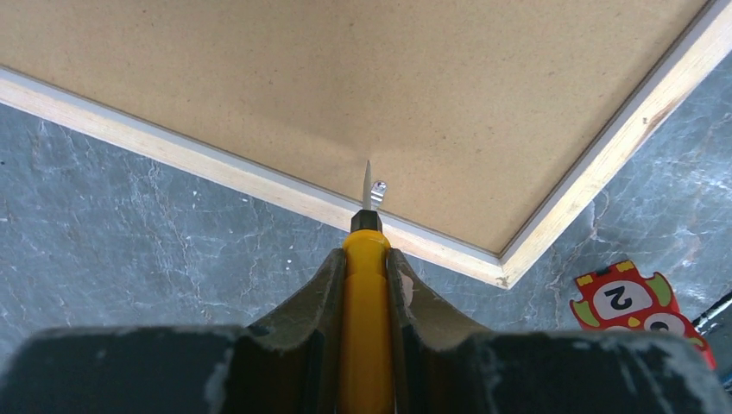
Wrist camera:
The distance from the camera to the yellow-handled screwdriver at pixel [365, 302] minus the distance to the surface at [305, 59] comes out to -6 cm.
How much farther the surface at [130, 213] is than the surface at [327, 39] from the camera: 8 cm.
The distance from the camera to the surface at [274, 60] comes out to 18 cm.
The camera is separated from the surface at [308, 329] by 7 cm.
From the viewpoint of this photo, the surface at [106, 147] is 23 cm away.
